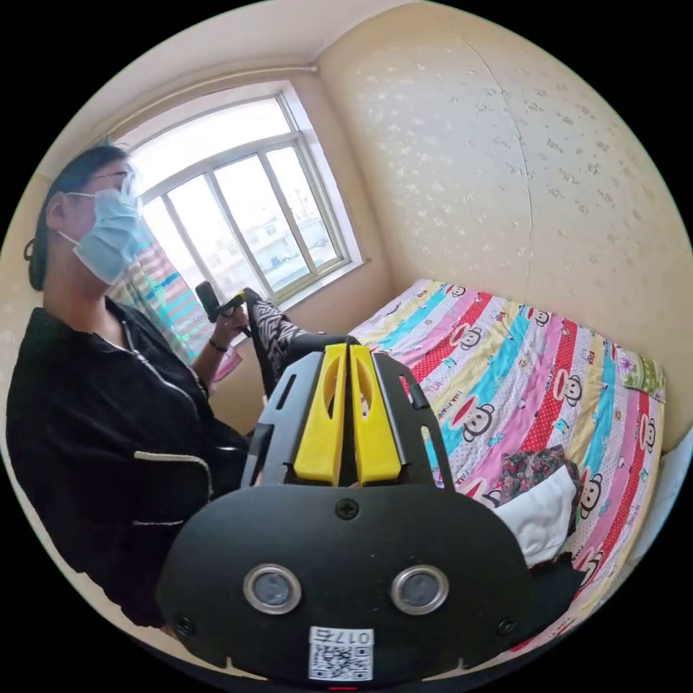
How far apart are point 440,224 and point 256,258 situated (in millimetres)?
1881

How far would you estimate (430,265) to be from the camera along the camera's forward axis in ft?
6.566

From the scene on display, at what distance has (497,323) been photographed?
4.324ft

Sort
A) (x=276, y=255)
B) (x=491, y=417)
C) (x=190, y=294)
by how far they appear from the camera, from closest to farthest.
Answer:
(x=491, y=417) → (x=190, y=294) → (x=276, y=255)

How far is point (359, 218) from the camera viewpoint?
6.694 feet

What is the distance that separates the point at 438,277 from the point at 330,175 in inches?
63.97

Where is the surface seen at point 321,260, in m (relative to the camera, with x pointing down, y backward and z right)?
(-1.124, -2.307, -0.294)

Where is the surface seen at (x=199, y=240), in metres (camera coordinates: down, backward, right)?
(-1.081, -1.462, -1.408)

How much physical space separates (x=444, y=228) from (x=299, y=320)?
1.743 metres

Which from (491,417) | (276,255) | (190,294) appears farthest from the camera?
(276,255)

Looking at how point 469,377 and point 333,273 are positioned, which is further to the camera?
point 333,273

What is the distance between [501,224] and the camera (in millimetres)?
1108

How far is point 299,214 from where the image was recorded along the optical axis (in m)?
1.927

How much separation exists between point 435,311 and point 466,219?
891 mm

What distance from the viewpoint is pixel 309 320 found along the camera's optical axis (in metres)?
2.197

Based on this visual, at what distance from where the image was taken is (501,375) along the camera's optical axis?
3.473 ft

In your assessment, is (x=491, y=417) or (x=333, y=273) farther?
(x=333, y=273)

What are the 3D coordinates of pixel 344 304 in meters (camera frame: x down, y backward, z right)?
(-0.567, -2.373, -0.012)

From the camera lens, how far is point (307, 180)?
177.8 centimetres

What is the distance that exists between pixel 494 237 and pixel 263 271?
2225mm

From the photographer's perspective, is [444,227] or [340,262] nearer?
[444,227]

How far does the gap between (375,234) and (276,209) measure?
1.211 m

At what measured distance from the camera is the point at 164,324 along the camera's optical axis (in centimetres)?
124.2
